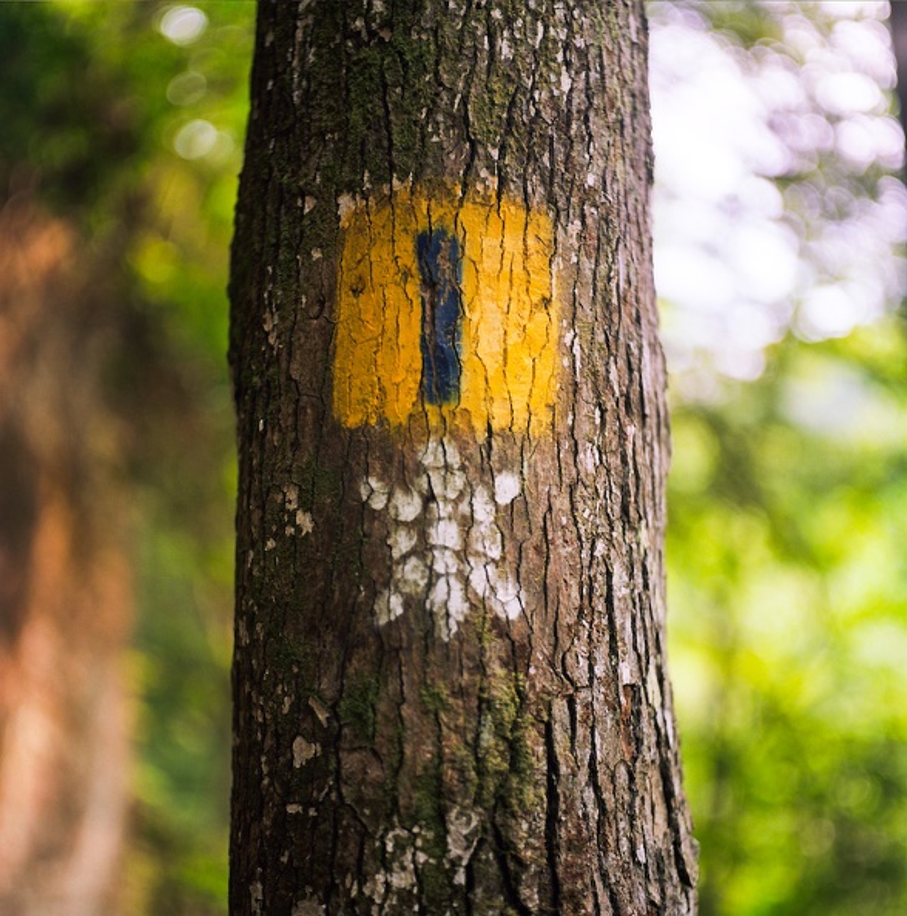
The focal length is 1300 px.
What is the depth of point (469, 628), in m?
0.64
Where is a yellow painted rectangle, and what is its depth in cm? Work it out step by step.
Location: (485, 319)
Opposite edges: (343, 230), (552, 384)
Apparent span = √((552 - 343)² + (384 - 230)²) = 260 px
Physical span ≈ 13.5 cm
Distance = focal length · physical span / apparent span = 1300 · 13.5 / 260 = 67.5 cm
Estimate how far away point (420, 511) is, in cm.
64.9
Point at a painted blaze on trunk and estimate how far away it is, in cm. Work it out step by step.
Location: (440, 315)
Opposite edges: (438, 229), (441, 403)
Apparent span = √((441 - 438)² + (403 - 229)²) = 174 px
Physical span ≈ 9.0 cm
Distance = focal length · physical span / apparent span = 1300 · 9.0 / 174 = 67.2 cm
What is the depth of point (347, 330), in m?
0.67
